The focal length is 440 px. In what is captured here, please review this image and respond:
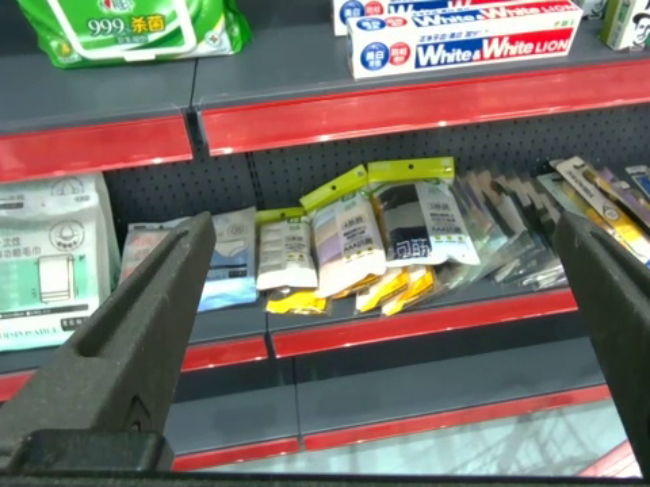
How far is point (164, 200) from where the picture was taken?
829 mm

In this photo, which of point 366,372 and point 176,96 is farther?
point 366,372

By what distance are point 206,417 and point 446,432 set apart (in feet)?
1.933

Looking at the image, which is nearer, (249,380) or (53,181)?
(53,181)

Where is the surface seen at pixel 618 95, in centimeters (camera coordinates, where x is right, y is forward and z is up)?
(28.7, 42.4, 14.6)

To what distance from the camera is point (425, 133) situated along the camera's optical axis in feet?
2.631

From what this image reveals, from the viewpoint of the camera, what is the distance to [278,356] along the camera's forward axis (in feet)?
2.363

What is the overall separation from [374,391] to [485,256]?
472 mm

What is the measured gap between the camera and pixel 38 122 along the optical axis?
0.398 metres

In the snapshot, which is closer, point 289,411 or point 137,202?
point 137,202

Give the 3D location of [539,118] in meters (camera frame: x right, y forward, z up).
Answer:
(0.401, 0.817, 0.234)

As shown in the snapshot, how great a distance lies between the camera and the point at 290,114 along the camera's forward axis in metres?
0.402

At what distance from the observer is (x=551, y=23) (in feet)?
1.288

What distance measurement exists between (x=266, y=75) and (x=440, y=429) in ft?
3.273

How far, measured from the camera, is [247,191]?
835mm

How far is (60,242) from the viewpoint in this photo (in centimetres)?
72.3

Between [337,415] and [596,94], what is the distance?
82.2 cm

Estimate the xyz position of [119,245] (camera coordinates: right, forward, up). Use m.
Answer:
(-0.375, 0.835, -0.004)

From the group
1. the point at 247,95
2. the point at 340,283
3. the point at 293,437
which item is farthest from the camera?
the point at 293,437

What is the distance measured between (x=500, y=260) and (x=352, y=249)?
242 mm

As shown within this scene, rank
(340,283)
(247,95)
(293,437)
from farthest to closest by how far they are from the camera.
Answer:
1. (293,437)
2. (340,283)
3. (247,95)

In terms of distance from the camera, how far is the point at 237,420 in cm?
101.4

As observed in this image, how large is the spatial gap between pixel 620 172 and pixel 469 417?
2.050 ft
